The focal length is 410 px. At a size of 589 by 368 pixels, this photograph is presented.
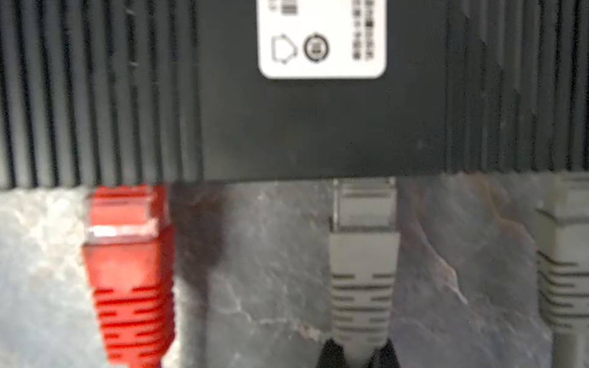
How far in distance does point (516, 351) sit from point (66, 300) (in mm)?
106

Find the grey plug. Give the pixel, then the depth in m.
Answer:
(363, 259), 0.079 m

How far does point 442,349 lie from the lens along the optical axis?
102mm

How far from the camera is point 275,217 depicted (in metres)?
0.10

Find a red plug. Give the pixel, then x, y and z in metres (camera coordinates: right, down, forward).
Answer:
(128, 271), at (-0.028, 0.014, 0.080)

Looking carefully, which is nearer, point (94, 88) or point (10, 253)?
point (94, 88)

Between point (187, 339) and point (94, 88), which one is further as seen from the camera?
point (187, 339)

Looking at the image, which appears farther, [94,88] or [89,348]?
[89,348]

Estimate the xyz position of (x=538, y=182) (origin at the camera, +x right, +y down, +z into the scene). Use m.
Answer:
(0.058, -0.001, 0.091)

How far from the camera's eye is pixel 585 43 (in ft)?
0.19

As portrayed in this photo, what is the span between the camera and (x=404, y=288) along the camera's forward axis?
0.10 metres

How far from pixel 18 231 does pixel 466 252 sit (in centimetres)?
10.0

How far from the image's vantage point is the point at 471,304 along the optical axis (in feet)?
0.33

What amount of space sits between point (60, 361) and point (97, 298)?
3.4 centimetres

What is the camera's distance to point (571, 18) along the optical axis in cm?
5.7

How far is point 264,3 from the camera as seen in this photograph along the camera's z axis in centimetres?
6.0

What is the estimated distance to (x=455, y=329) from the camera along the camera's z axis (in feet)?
0.33

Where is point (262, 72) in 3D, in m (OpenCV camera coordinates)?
(-0.004, -0.016, 0.062)
